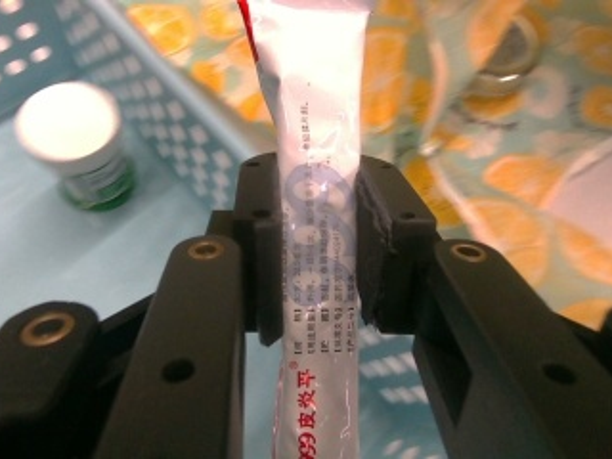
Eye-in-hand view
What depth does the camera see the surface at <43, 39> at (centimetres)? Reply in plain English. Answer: 21.4 centimeters, roughly.
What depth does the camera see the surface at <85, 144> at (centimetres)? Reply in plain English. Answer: 17.1 centimeters, roughly.
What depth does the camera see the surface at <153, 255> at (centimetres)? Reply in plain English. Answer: 21.4 centimeters, roughly.
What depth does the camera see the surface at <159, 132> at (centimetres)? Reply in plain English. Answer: 20.2 centimeters, roughly.
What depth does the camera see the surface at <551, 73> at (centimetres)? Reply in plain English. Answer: 30.6 centimeters, roughly.
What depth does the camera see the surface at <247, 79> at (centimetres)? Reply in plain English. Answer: 23.3 centimeters, roughly.
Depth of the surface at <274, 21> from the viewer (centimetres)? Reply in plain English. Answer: Somewhere near 8.6 centimeters.
